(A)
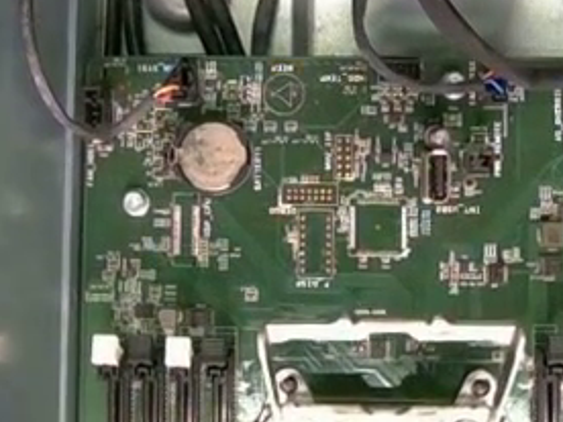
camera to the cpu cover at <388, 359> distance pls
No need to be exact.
around 241 mm
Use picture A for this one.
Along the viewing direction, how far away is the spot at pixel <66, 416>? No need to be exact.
around 246 mm
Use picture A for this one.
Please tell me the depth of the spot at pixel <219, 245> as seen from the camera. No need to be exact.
around 245 mm
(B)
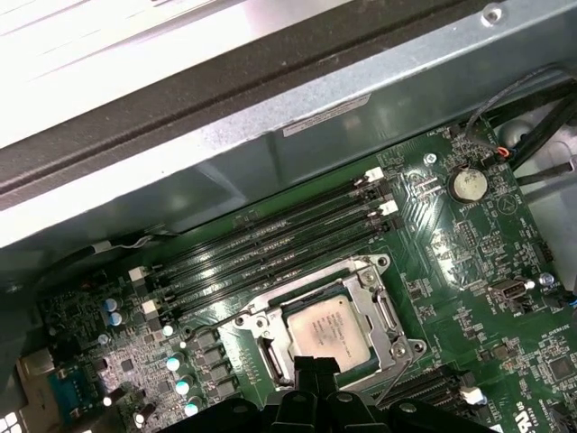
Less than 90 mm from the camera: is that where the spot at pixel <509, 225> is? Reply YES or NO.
NO
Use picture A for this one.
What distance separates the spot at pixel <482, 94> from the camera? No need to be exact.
around 233 mm
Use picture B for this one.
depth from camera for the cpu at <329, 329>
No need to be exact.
around 208 mm
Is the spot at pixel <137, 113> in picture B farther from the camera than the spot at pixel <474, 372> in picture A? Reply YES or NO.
NO
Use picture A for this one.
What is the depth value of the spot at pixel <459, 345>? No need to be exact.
around 239 mm
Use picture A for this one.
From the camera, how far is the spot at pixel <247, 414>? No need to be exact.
around 245 mm
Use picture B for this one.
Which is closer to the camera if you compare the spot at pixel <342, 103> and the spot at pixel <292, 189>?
the spot at pixel <342, 103>
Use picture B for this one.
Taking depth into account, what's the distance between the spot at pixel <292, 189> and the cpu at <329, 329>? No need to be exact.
around 85 mm
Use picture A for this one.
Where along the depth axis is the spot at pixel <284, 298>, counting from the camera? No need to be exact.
around 243 mm
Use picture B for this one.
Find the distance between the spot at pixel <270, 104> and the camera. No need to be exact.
around 72 mm
